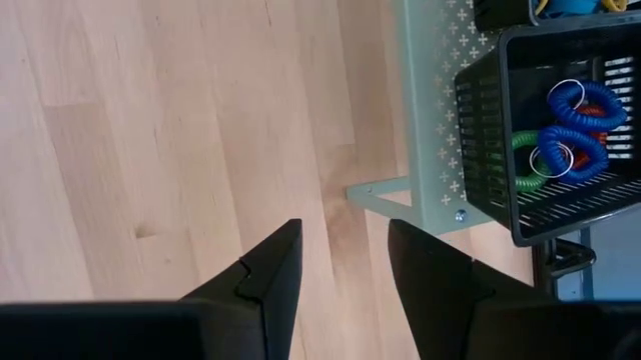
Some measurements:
What would it take, sideways and vertically, for the arm to point at the pale green stand at pixel x=426, y=119?
A. 5.8 centimeters to the left / 1.8 centimeters up B. 5.8 centimeters to the right / 1.8 centimeters up
B
What advance is still needed to bring the fingertips level with the pale green stand at pixel x=426, y=119?
A. 11.4 centimeters B. 24.0 centimeters
A
